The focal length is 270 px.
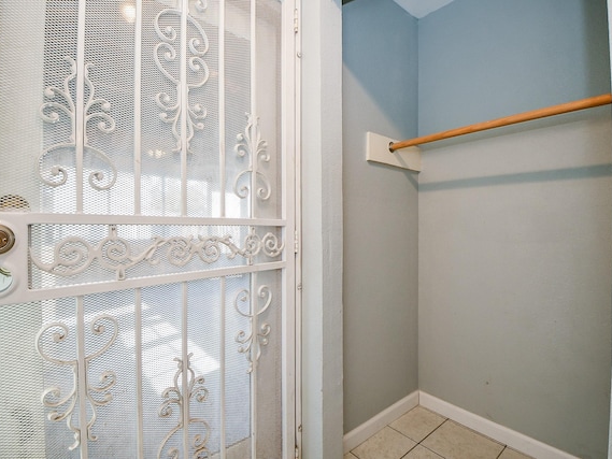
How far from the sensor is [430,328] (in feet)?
5.38

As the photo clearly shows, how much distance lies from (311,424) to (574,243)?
1.43 meters

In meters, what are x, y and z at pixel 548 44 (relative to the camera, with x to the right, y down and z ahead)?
(1.17, -0.89, 1.24)

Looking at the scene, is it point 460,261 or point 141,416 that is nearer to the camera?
point 141,416

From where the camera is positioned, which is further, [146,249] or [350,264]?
[350,264]

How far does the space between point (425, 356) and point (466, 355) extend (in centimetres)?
25

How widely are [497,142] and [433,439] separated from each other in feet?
5.28

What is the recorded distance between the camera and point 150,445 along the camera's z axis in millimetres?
853

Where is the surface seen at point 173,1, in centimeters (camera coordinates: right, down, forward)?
(-43, -74, 89)

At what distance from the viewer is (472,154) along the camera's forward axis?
58.0 inches

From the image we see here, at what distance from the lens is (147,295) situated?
84cm

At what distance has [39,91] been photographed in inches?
28.0

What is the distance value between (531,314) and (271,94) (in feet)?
5.28

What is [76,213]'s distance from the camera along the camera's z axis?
734mm

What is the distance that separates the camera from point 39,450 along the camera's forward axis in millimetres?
712

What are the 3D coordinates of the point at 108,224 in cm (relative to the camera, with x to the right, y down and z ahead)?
(-56, -2, 78)

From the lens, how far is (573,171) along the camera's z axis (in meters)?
1.17

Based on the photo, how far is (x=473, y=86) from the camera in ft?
4.83

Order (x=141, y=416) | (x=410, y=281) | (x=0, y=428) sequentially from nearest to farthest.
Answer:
(x=0, y=428), (x=141, y=416), (x=410, y=281)

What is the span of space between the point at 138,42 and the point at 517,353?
205 centimetres

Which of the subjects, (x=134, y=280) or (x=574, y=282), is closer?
(x=134, y=280)

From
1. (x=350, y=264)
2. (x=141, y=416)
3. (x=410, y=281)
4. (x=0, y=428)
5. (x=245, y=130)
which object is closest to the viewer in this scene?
(x=0, y=428)

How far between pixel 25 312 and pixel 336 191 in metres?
1.02
